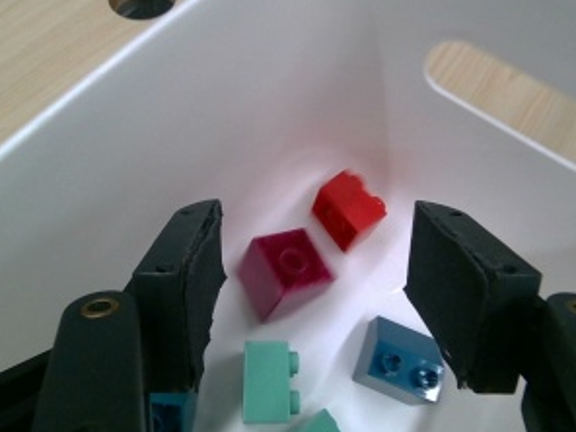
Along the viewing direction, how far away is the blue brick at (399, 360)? 18.3 centimeters
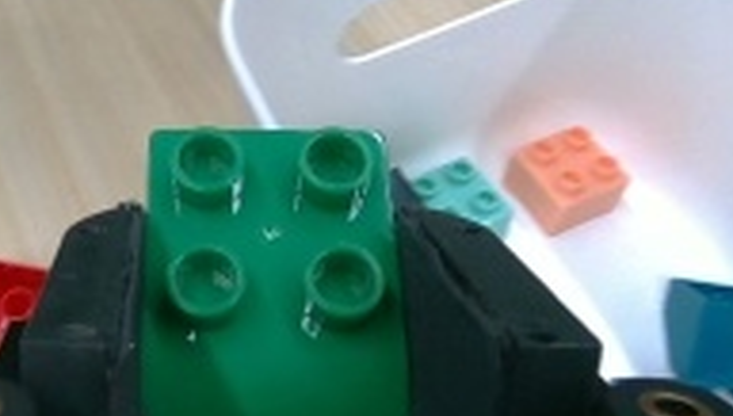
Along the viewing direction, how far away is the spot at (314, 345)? 9.3 centimeters
